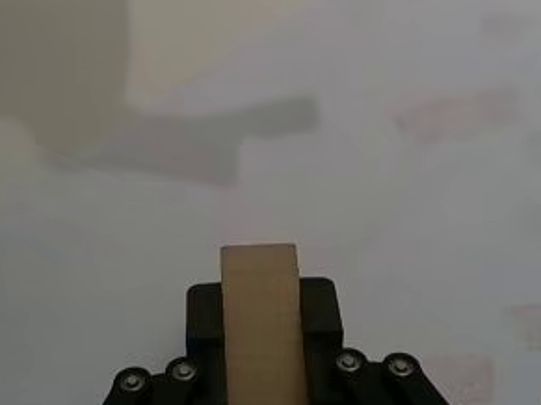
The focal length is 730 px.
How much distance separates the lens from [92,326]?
0.707 feet

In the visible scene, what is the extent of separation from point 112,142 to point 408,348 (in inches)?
4.37

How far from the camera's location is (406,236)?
0.745 feet

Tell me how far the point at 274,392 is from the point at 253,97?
115mm

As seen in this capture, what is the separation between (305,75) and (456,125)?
2.07 inches

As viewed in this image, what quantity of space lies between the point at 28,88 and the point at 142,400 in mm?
138

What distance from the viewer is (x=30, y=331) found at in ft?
0.70

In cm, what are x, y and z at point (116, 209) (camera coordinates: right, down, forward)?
(-4.8, 0.2, 22.8)

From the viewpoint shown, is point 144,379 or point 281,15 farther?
point 281,15

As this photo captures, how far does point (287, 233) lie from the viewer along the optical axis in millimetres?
226

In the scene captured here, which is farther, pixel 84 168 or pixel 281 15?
pixel 281 15

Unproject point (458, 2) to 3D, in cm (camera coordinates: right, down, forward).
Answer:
(6.8, -7.2, 26.0)

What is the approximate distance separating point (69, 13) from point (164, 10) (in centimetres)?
3.4

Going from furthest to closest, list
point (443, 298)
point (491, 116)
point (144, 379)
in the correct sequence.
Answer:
point (491, 116) > point (443, 298) > point (144, 379)

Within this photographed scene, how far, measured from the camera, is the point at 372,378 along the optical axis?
14.9 cm

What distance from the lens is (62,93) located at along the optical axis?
243 mm

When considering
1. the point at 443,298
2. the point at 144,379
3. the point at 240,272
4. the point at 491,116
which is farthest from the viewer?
the point at 491,116

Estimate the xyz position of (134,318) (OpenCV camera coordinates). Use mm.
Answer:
(-39, 33, 216)

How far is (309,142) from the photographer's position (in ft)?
0.78

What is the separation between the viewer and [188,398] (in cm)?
14.5

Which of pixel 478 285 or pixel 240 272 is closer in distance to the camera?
pixel 240 272

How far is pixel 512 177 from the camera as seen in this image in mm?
235
